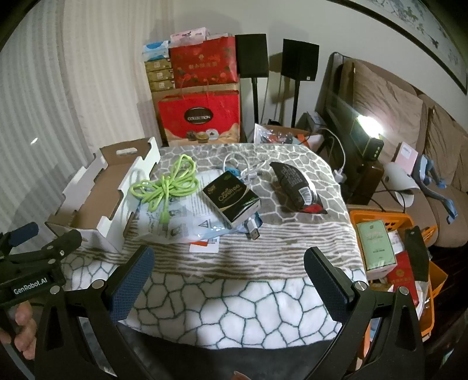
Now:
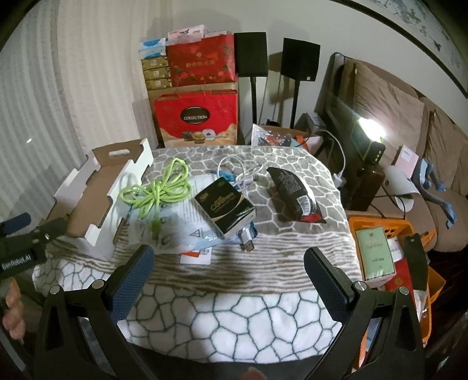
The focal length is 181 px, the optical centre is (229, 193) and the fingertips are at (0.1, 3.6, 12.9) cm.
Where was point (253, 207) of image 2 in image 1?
[258, 198]
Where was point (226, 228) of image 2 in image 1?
[233, 217]
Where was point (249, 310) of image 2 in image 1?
[256, 295]
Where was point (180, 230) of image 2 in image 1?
[189, 221]
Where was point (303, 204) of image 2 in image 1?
[304, 194]
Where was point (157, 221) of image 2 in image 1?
[166, 214]
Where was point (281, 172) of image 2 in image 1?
[283, 166]
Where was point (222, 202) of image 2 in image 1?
[229, 194]
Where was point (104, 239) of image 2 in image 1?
[115, 231]
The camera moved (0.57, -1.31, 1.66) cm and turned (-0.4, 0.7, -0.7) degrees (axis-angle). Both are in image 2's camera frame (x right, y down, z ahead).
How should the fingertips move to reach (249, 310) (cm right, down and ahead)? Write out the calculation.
Same point in image 1: (256, 295)
Lens distortion: too large to triangulate
Depth ≈ 17.6 cm
Right of the camera ≈ 2.3 cm
Down from the camera ≈ 13.5 cm
Offset = (right, down, depth) − fingertips = (2.3, 13.5, 17.6) − (0.1, 3.6, 12.9) = (2.2, 9.9, 4.7) cm
Between the fingers? no
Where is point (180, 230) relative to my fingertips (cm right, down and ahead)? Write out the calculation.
Same point in image 1: (189, 221)
Lens distortion: small
With the camera's turn undone = (189, 221) rotated by (0.4, -0.7, 0.7) degrees = (186, 219)
Disparity in y = 219 − 230 = -11 px
Pixels from centre = 219 − 193 = 26 px
Depth = (focal length × move down − pixels from centre × move ahead) / disparity = (181 × (-1.31) − 26 × 1.66) / (-11) = (-237.11 − 43.16) / (-11) = -280.27 / (-11) = 25.5 cm
Right of the camera ≈ -7.3 cm
Down from the camera ≈ 5.4 cm
Offset = (right, down, depth) − fingertips = (-7.3, 5.4, 25.5) − (0.1, 3.6, 12.9) = (-7.4, 1.8, 12.6) cm
Between the fingers? no
